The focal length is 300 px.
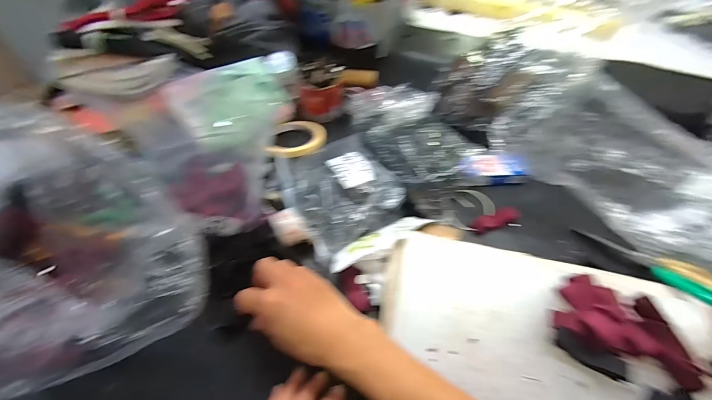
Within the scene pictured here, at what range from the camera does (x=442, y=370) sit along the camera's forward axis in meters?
0.26

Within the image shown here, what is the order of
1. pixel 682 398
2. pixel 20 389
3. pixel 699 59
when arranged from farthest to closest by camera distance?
pixel 699 59
pixel 682 398
pixel 20 389

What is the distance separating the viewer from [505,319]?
29.2cm

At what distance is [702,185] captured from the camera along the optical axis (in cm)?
38.7

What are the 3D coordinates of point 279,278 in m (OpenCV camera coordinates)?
(-0.073, 0.075, 0.285)

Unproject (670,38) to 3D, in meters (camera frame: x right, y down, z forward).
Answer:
(0.623, -0.321, 0.593)

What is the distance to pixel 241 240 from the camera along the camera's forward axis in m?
0.36

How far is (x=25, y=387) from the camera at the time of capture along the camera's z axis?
173 millimetres

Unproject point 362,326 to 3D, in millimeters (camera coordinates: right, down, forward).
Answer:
(5, 105, 248)

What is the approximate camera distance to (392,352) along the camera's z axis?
0.751 feet

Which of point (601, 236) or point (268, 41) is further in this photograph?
point (268, 41)

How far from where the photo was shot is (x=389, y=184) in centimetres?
38.8

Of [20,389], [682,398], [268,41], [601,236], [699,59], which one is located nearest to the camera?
[20,389]

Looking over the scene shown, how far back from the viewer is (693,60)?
1.839 feet

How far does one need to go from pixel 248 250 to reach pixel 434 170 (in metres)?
0.25

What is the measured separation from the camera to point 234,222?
1.072 ft

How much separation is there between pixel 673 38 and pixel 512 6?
32.3 centimetres

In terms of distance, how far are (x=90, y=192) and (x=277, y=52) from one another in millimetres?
318

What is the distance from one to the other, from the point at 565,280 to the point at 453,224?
0.14m

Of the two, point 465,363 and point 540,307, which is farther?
point 540,307

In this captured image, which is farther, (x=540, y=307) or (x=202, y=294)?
(x=540, y=307)

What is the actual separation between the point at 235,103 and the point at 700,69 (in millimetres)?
813

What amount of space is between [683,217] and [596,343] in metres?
0.27
